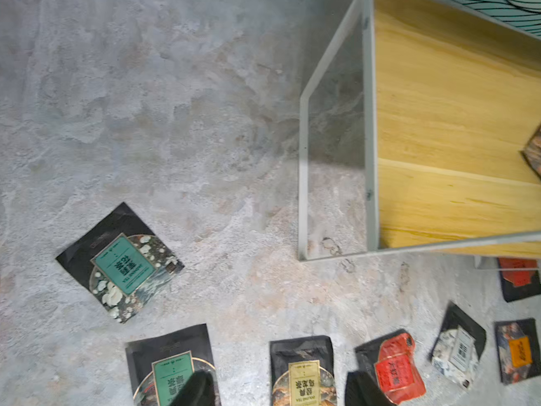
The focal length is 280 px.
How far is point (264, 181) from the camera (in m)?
0.34
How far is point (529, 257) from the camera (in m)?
0.23
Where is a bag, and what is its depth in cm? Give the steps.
Pixel: (302, 358)
Edges: (271, 387), (334, 382)
Size in pixels = sqrt((334 - 271)**2 + (387 - 382)**2) = 63 px
True size ~ 7.6 cm
Depth = focal length * true size / size in pixels = 280 * 7.6 / 63 = 33.8 cm
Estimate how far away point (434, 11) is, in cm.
22.8
